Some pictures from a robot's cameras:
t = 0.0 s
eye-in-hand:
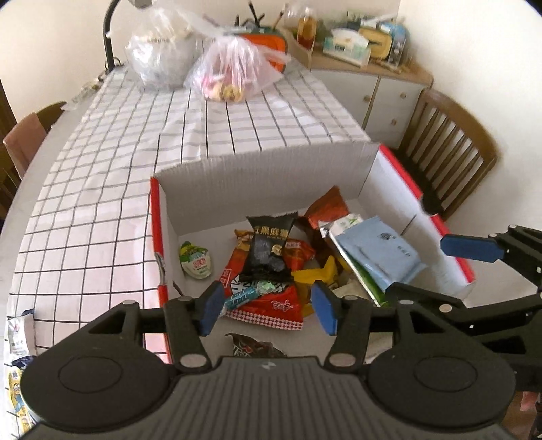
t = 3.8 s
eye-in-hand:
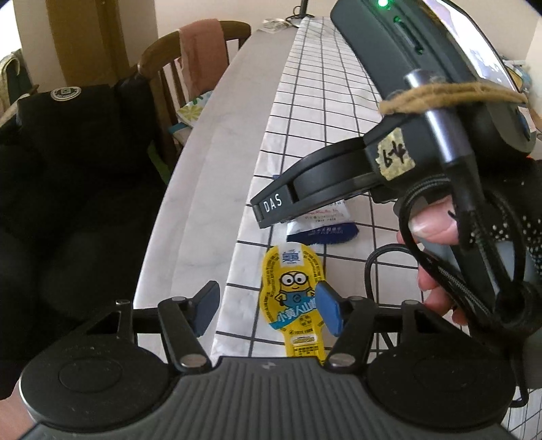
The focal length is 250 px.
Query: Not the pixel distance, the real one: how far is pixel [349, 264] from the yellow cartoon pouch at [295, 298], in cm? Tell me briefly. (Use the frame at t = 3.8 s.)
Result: Best guess: 6.2 centimeters.
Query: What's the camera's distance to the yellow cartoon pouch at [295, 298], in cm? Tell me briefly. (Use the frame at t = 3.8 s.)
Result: 17.1 centimeters from the camera.
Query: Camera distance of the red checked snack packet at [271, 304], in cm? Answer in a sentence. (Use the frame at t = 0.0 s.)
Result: It's about 25.0 centimeters away.
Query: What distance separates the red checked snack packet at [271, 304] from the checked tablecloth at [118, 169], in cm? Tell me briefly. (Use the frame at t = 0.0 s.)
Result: Somewhere around 35.0 centimeters.
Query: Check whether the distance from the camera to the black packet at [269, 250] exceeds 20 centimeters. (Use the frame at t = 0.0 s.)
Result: Yes
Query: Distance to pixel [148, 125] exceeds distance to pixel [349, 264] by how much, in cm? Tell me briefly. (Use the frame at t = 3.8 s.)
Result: Looks like 32.8 centimeters.
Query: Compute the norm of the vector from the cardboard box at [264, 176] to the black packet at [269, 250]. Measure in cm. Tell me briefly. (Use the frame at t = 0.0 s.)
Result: Approximately 8.9 centimeters.
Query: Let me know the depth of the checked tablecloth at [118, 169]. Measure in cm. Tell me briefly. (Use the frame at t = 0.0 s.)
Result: Maybe 38.4 centimeters.
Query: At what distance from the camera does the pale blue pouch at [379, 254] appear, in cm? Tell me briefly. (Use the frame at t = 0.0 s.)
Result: Somewhere near 22.0 centimeters.
